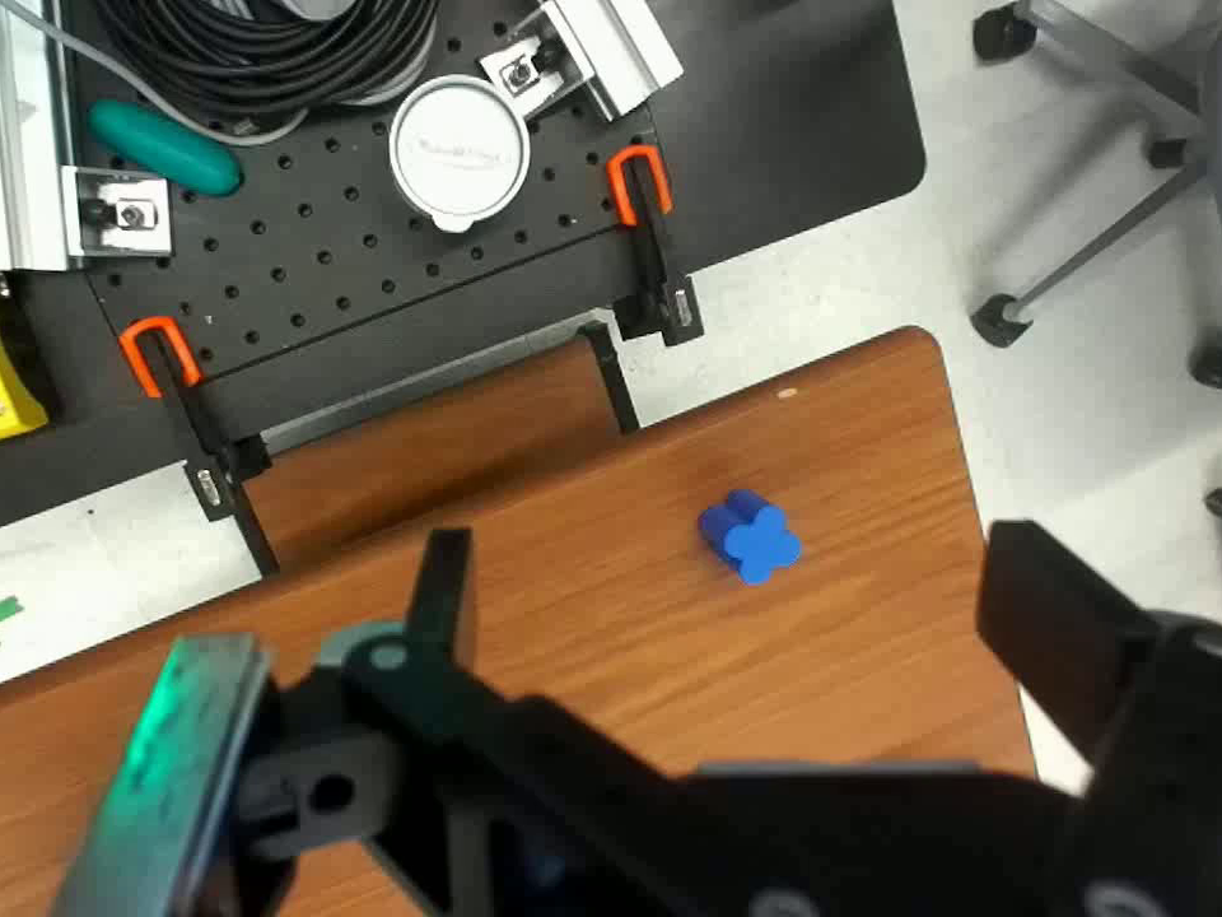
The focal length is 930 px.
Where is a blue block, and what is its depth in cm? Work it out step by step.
Pixel: (755, 538)
Opposite edges: (726, 500), (774, 571)
Size in pixels = √((774 - 726)² + (571 - 500)²) = 86 px
True size ≈ 4.8 cm
Depth = focal length · true size / size in pixels = 930 · 4.8 / 86 = 51.9 cm
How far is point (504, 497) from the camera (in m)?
0.519
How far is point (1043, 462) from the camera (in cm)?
147.4
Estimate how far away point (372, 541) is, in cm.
51.2
